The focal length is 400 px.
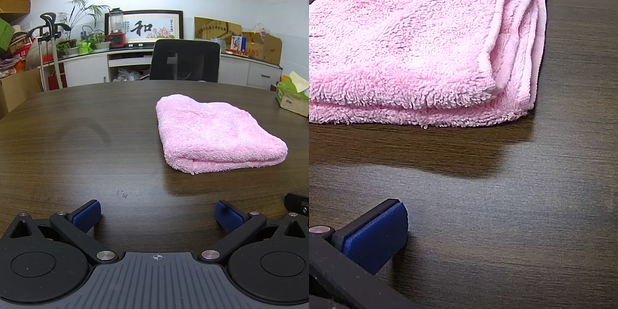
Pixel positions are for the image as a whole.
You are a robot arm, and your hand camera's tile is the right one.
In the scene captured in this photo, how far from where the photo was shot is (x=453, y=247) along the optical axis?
5.84 inches

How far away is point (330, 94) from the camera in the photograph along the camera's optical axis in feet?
0.62

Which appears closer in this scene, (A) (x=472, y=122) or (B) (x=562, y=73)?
(A) (x=472, y=122)

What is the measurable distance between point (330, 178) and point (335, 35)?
9.8 cm

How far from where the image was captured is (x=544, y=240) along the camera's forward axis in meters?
0.14

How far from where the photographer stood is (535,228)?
0.15m

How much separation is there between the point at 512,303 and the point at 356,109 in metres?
0.12

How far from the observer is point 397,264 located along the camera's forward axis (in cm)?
14.6

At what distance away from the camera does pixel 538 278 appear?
5.29 inches

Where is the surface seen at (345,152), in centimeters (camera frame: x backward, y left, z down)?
(-19.3, 5.8, 0.0)

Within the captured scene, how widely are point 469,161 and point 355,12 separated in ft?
0.45

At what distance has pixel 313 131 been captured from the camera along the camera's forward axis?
0.21m

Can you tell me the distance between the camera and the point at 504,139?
0.608ft

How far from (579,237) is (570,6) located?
202 mm

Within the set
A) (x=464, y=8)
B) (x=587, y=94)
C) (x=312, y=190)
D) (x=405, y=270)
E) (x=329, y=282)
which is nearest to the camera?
(x=329, y=282)

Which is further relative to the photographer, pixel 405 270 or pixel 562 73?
pixel 562 73

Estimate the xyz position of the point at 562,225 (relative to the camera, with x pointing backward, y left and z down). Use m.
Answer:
(-0.148, -0.037, 0.027)

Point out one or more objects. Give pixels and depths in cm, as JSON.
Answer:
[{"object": "towel", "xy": [407, 42], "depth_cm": 21.6}]
